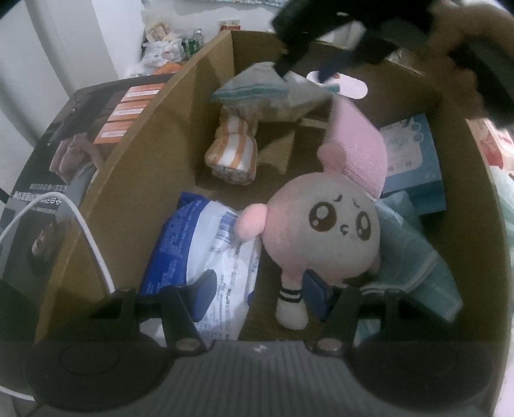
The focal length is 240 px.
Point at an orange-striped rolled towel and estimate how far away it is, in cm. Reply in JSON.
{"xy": [233, 154], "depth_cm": 22.2}
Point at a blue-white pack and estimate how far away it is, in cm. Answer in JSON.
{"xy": [199, 244], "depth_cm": 16.8}
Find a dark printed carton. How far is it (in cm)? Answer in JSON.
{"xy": [80, 151], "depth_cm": 34.1}
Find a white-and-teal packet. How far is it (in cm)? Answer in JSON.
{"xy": [267, 96], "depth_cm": 20.7}
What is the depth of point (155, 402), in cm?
3.6
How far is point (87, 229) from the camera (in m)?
0.106
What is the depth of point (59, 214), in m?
0.281
